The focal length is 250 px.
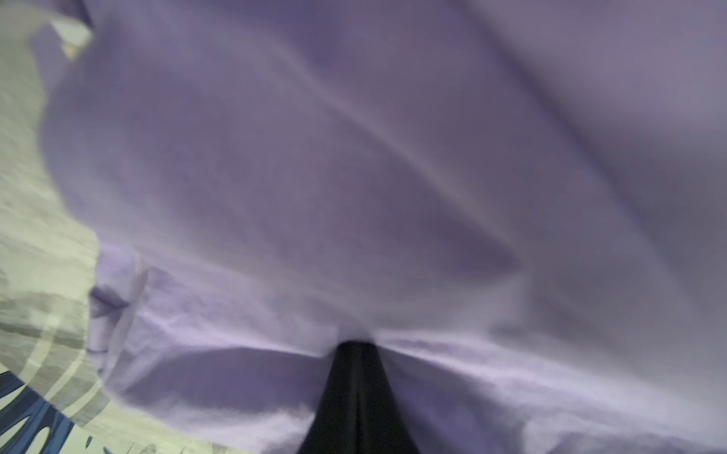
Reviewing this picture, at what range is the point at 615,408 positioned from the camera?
0.092m

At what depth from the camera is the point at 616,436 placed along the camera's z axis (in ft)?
0.313

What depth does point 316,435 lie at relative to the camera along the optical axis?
6.2 cm

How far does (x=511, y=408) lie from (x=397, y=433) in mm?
65

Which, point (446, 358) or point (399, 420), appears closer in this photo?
point (399, 420)

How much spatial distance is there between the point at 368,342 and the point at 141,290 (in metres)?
0.092

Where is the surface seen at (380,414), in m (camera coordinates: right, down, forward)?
(0.006, 0.049, 0.067)

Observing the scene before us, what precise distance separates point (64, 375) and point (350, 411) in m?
0.205

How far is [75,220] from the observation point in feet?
0.315

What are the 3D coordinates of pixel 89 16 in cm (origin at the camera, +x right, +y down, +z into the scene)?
(-7.0, -4.8, 6.6)

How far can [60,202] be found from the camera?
0.314 ft

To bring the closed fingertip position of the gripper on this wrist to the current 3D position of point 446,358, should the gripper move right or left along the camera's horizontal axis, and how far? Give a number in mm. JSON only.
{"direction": "right", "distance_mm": 34}

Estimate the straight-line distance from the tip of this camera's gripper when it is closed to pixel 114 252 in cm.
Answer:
10.5

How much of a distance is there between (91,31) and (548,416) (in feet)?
0.624

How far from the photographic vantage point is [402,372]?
0.095 m

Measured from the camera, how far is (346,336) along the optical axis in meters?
0.097

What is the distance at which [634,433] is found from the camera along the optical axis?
0.094 meters

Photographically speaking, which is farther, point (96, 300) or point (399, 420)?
point (96, 300)

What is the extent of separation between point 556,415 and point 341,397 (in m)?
0.088

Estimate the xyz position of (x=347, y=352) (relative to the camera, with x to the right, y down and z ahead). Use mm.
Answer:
(-4, 44, 86)

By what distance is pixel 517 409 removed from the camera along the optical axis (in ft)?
0.323

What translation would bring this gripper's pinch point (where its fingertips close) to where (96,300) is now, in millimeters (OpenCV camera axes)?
(-113, -15, 14)
